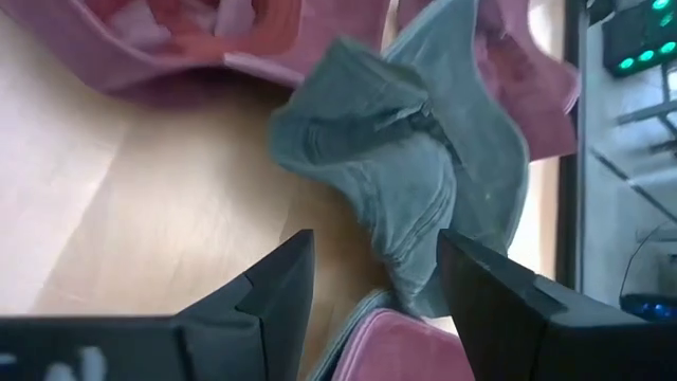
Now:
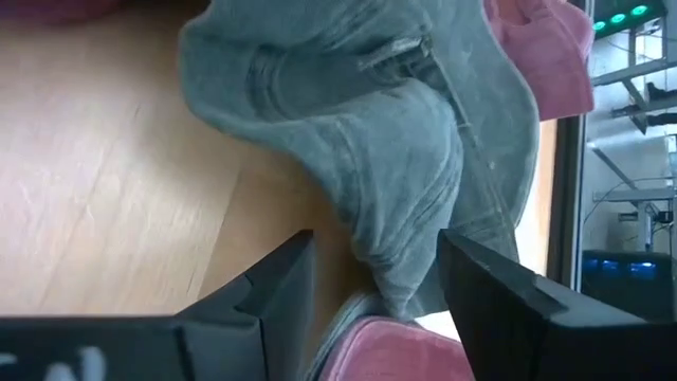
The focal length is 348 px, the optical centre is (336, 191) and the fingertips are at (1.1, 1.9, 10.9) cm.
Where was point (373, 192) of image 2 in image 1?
[384, 209]
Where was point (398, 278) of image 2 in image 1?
[406, 273]
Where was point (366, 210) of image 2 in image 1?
[380, 221]
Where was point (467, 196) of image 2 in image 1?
[464, 221]
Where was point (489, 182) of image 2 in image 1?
[484, 210]
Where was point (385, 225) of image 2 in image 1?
[394, 233]
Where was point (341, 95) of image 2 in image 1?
[363, 148]
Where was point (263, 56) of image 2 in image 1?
[314, 126]
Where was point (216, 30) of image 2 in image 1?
[288, 116]
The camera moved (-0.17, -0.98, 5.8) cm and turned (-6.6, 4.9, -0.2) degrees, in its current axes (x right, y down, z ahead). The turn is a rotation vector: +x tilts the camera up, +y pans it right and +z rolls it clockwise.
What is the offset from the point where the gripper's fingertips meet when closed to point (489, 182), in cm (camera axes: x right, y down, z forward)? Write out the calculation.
Same point in image 1: (484, 210)
Lens distortion: small
Without the rotation = (484, 210) rotated by (6.6, -4.9, 0.2) degrees = (450, 170)
Disparity in x = 450 − 489 = -39 px
Pixels from centre = 450 − 336 = 114 px
Depth = (focal length × move right − pixels from centre × move ahead) / disparity = (348 × (-0.17) − 114 × 5.8) / (-39) = (-59.16 − 661.2) / (-39) = -720.36 / (-39) = 18.5 cm
Right of the camera = (x − centre x) × depth / focal length = (489 − 336) × 18.5 / 348 = 8.1 cm
Down from the camera = (y − centre y) × depth / focal length = (182 − 191) × 18.5 / 348 = -0.5 cm
From the fingertips = (right, down, depth) − fingertips = (8.1, -0.5, 18.5) − (1.1, 1.9, 10.9) = (7.0, -2.4, 7.6) cm
Would the fingertips close on that exact spot? no
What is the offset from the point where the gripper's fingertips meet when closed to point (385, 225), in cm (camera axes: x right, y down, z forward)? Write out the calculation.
Same point in image 1: (394, 233)
Lens distortion: small
Without the rotation = (394, 233) rotated by (6.6, -4.9, 0.2) degrees = (363, 193)
Disparity in y = 193 − 225 = -32 px
Pixels from centre = 193 − 191 = 2 px
Depth = (focal length × move down − pixels from centre × move ahead) / disparity = (348 × (-0.98) − 2 × 5.8) / (-32) = (-341.04 − 11.6) / (-32) = -352.64 / (-32) = 11.0 cm
Right of the camera = (x − centre x) × depth / focal length = (385 − 336) × 11.0 / 348 = 1.5 cm
Down from the camera = (y − centre y) × depth / focal length = (225 − 191) × 11.0 / 348 = 1.1 cm
From the fingertips = (right, down, depth) − fingertips = (1.5, 1.1, 11.0) − (1.1, 1.9, 10.9) = (0.4, -0.8, 0.1) cm
Would the fingertips close on that exact spot? yes
